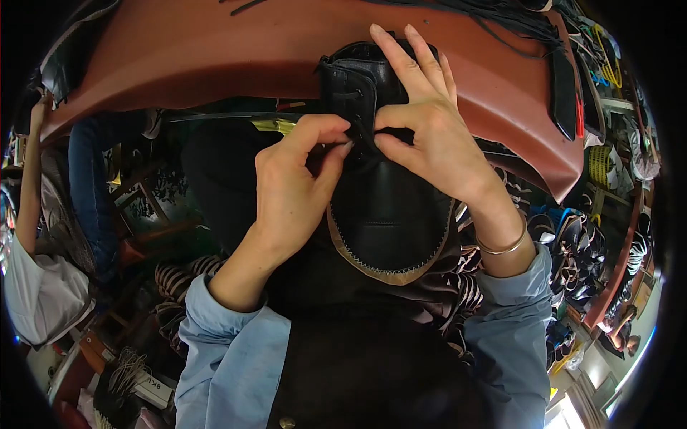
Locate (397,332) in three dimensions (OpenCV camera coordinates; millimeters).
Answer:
(90, 147, 271)

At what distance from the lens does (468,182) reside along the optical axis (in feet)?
0.45

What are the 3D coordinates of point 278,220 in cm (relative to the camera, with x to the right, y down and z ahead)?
(-3.9, -0.4, 15.7)

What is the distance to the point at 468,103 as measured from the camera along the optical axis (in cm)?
19.1

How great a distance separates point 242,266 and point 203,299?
0.08m

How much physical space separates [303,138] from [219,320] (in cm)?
19.8

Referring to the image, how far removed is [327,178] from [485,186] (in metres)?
0.12

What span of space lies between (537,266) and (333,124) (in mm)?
241

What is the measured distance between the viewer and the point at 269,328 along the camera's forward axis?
18.9 centimetres

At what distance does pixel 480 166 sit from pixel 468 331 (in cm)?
20.8

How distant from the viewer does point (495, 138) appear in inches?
11.14

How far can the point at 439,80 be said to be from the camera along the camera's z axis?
0.13 m

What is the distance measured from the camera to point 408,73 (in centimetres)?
12.7

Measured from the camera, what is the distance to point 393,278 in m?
0.24

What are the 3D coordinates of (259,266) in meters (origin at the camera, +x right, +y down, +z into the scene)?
(-0.062, 0.035, 0.180)

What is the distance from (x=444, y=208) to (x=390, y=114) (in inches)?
5.51

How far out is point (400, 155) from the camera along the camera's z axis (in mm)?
160

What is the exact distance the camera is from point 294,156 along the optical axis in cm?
13.5
